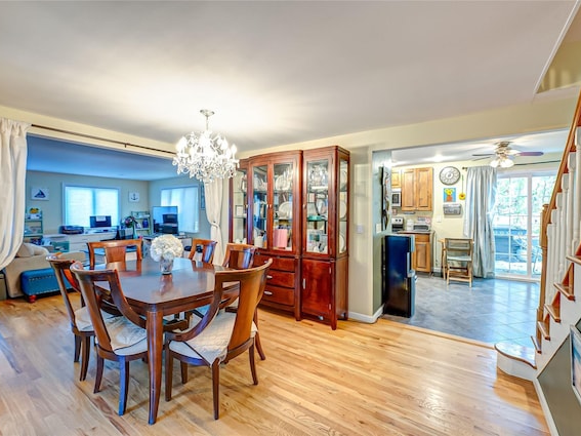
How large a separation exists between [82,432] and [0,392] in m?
0.94

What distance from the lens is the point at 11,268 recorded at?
4222mm

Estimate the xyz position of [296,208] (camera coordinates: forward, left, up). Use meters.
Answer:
(3.42, -0.09, 0.12)

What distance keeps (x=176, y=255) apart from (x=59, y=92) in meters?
1.64

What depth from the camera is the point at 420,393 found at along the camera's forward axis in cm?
198

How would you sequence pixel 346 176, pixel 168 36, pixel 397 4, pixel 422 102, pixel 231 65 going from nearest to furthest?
pixel 397 4, pixel 168 36, pixel 231 65, pixel 422 102, pixel 346 176

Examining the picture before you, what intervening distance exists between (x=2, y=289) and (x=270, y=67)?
17.2 feet

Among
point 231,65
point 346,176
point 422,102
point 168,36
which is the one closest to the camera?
point 168,36

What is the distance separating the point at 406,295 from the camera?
347 centimetres

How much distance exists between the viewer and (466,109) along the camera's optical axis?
2.54 meters

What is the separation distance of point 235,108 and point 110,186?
300 inches

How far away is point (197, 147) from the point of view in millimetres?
2604

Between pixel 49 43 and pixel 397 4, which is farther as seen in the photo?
pixel 49 43

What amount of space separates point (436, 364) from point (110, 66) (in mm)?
3444

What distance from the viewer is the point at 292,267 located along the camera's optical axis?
3411 millimetres

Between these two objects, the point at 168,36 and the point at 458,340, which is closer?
the point at 168,36

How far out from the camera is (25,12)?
4.72ft

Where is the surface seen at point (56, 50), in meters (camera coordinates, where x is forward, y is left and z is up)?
(1.75, 1.43, 1.03)

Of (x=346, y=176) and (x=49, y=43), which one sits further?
(x=346, y=176)

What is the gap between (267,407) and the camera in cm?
188

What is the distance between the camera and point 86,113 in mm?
2820

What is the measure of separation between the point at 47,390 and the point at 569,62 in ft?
15.2

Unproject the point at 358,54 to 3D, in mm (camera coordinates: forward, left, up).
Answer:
(1707, -431, 1030)
